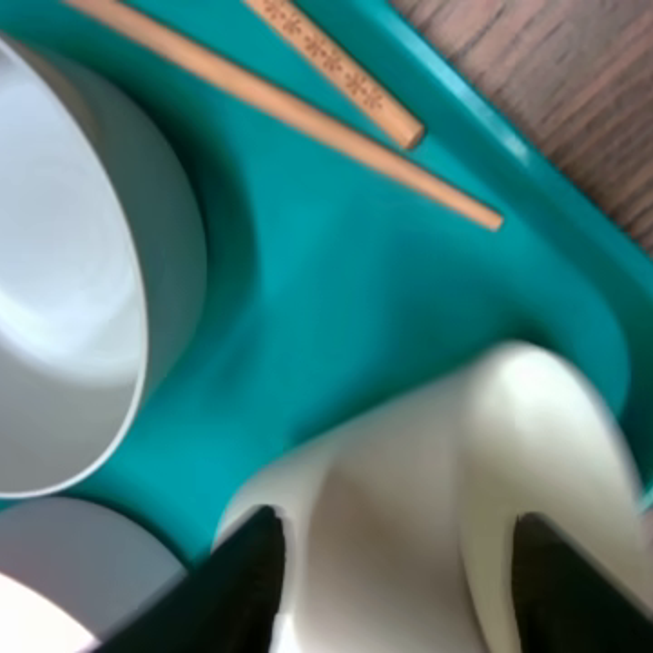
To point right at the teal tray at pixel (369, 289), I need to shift 0.8 cm left and 1.1 cm up.
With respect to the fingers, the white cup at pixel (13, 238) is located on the left.
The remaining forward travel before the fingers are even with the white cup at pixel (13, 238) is 9.9 cm.
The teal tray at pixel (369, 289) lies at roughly 15.9 cm from the camera.
